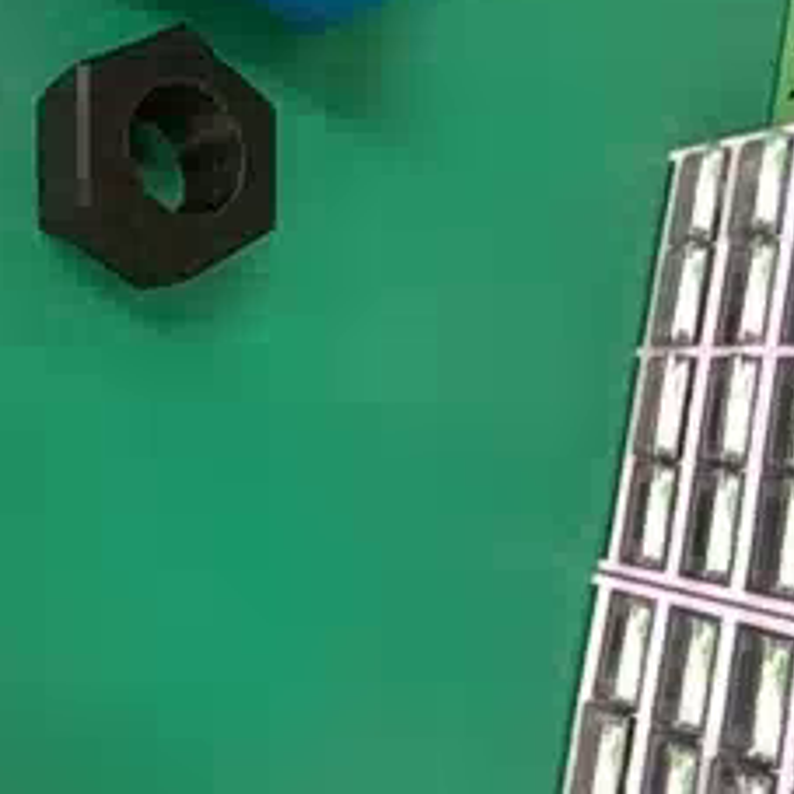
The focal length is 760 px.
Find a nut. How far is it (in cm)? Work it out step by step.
Position in the image: (155, 85)
Opposite edges: (157, 36), (157, 285)
Apparent size = 285 - 36 = 249 px
Actual size ≈ 9.2 cm
Distance = focal length * actual size / apparent size = 760 * 9.2 / 249 = 28.1 cm
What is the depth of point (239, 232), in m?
0.30
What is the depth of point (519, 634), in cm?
49.3
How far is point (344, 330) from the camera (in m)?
0.40
